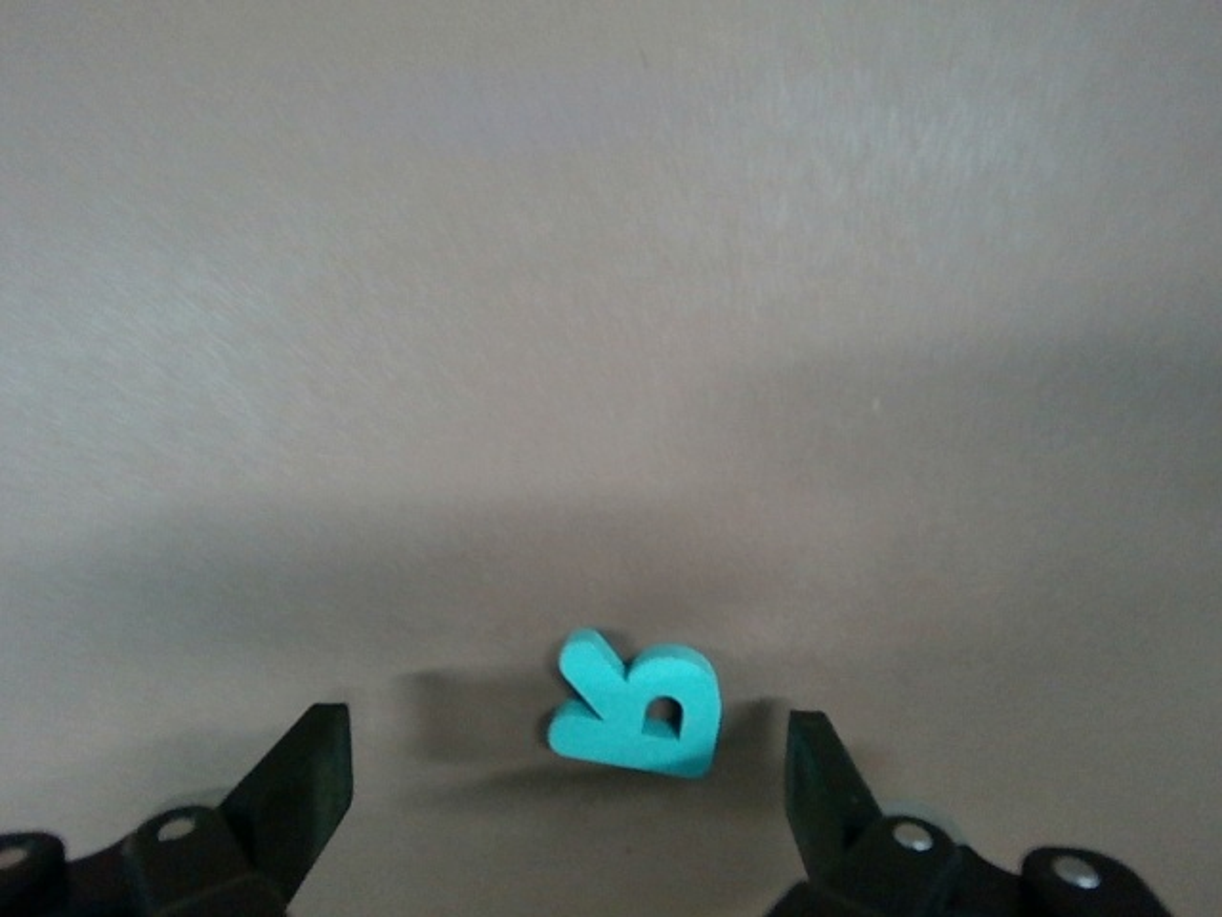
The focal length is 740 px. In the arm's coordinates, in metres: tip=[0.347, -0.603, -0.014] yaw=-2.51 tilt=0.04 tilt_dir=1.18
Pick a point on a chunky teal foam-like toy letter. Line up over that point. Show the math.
Chunky teal foam-like toy letter: pixel (608, 726)
Where the gripper would land: (570, 746)
Offset right in the picture ≈ 0.009 m
Offset up in the picture ≈ 0.012 m
Picture right, in the arm's axes = (cos(yaw), sin(yaw)) = (cos(-2.51), sin(-2.51)) = (-0.807, -0.590)
Picture up, in the arm's axes = (-sin(yaw), cos(yaw)) = (0.590, -0.807)
Move = offset right × picture right + offset up × picture up = 0.009 × (-0.807, -0.590) + 0.012 × (0.590, -0.807) = (0.000, -0.015) m
Target = tip + move = (0.347, -0.603) + (0.000, -0.015) = (0.347, -0.618) m
Length of the move = √(0.000² + (-0.015)²) = 0.015 m
Lined up before moving (within 0.02 m)? 0.015 < 0.02, so yes
